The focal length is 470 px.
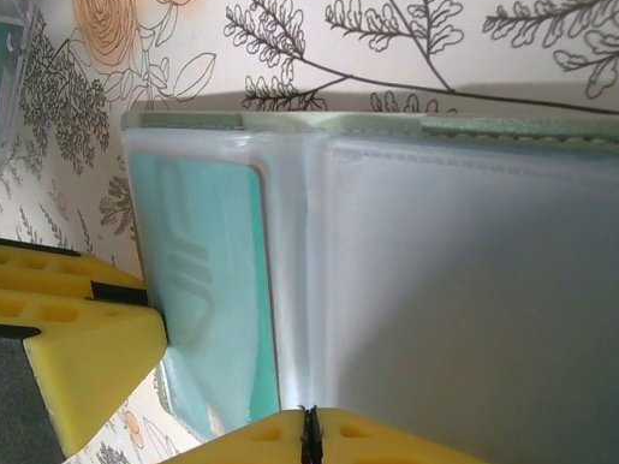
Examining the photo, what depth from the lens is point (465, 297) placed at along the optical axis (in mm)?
79

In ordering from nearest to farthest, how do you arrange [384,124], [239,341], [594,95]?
[594,95] < [384,124] < [239,341]

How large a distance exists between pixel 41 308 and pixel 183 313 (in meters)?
0.037

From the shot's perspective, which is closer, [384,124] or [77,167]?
[384,124]

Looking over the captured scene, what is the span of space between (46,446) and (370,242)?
96 millimetres

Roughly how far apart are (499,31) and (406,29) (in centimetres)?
1.6

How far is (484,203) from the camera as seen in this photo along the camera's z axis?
2.89 inches

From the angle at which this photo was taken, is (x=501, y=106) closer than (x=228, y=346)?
Yes

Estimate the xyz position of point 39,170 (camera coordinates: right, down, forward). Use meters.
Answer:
(-0.120, -0.027, 0.207)

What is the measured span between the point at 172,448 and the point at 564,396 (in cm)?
15.5

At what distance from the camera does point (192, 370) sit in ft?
0.466

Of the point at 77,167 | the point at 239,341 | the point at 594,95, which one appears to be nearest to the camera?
the point at 594,95

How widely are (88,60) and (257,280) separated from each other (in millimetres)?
102

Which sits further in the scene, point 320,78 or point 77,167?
point 77,167

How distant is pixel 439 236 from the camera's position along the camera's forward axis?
3.13 inches

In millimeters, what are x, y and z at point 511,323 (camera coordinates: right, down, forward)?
(32, 15, 74)

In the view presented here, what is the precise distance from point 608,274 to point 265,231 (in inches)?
2.58

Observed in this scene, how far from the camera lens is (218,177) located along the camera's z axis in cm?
11.1

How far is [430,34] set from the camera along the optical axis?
77 millimetres

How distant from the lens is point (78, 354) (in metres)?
0.114

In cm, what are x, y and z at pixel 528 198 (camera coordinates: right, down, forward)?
(3.2, -0.5, 6.9)

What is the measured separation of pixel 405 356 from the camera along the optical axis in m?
0.090

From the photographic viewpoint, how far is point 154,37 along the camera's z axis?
128 mm
